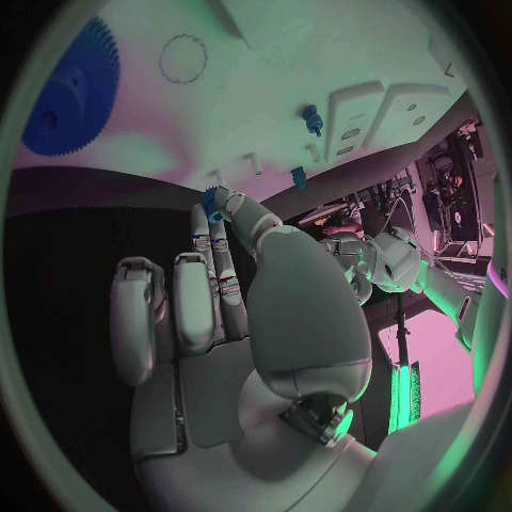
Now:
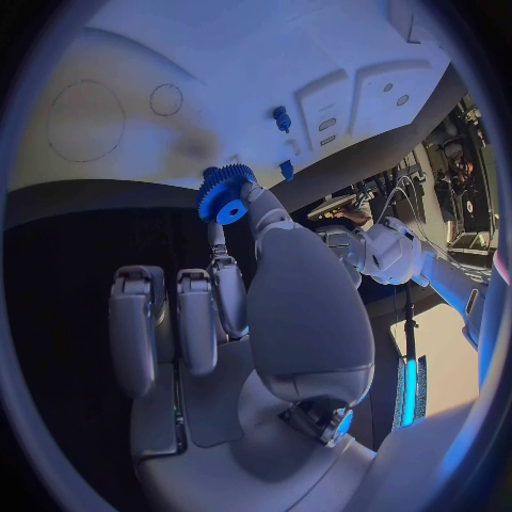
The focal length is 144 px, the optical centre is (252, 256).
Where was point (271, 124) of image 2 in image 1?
[298, 124]
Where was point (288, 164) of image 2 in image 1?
[300, 171]
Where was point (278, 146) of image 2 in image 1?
[297, 150]
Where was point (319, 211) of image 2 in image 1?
[311, 219]
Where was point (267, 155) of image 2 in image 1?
[282, 158]
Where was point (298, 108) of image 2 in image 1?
[329, 111]
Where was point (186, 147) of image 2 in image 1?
[196, 135]
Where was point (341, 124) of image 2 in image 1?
[362, 135]
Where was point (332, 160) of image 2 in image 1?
[339, 170]
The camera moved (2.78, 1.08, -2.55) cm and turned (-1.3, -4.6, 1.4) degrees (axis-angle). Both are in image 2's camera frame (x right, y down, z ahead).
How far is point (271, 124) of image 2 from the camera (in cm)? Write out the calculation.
Match in image 1: (298, 124)
Lens distortion: too large to triangulate
Depth by eye ≈ 12.9 cm
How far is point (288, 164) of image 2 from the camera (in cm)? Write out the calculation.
Match in image 1: (300, 171)
Lens distortion: too large to triangulate
Depth by eye ≈ 21.3 cm
